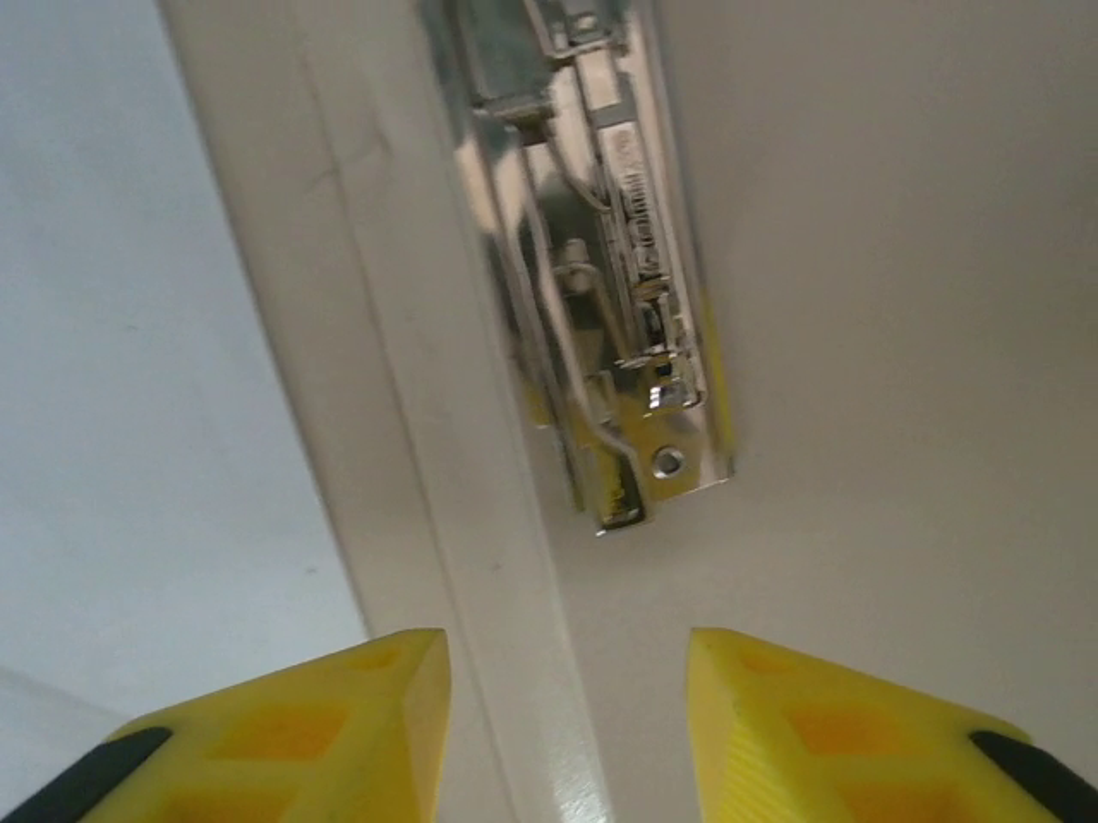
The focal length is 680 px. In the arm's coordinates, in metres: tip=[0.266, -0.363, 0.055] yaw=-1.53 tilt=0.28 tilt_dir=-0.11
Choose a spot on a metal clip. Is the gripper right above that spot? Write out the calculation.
Metal clip: pixel (561, 132)
Going straight down, the gripper lands at: (559, 569)
Error right in the image: about 0.001 m
Error up in the image: about 0.076 m
Image right, in the arm's axes = (cos(yaw), sin(yaw)) = (cos(-1.53), sin(-1.53)) = (0.041, -0.999)
Image up, in the arm's axes = (-sin(yaw), cos(yaw)) = (0.999, 0.041)
Move = error right * image right + error up * image up = 0.001 * (0.041, -0.999) + 0.076 * (0.999, 0.041) = (0.076, 0.002) m
New position = tip + move = (0.266, -0.363) + (0.076, 0.002) = (0.342, -0.361) m
Length of the move = sqrt(0.076^2 + 0.002^2) = 0.076 m
Lined up (within 0.02 m)? 0.076 >= 0.02, so no
